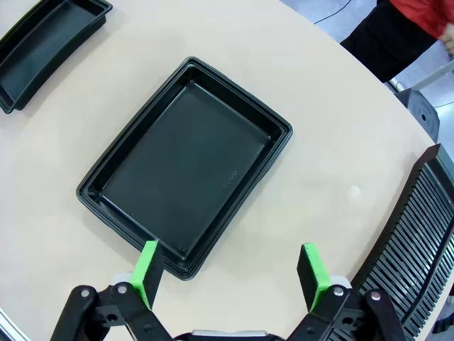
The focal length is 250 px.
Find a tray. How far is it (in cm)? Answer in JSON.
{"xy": [171, 182], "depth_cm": 25.8}
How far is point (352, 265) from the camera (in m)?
0.277
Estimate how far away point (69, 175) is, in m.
0.242
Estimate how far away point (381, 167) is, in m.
0.304
